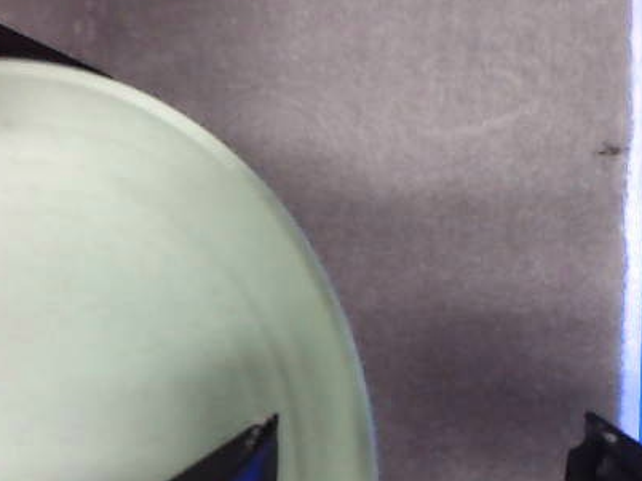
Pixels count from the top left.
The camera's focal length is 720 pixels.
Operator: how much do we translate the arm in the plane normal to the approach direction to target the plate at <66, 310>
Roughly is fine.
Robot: Left by 8 centimeters, then up by 1 centimeter.
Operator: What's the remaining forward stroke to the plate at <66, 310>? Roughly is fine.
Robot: 3 centimeters.
